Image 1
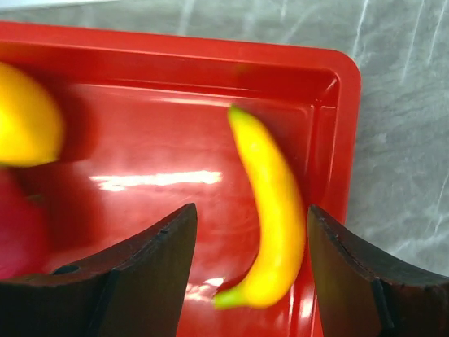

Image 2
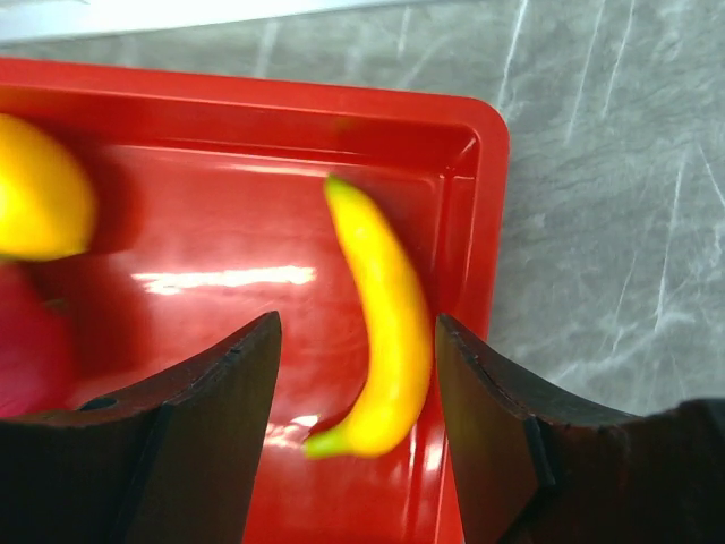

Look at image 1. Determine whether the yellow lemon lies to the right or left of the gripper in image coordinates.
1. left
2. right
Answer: 1
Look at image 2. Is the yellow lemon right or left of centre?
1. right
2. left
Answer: 2
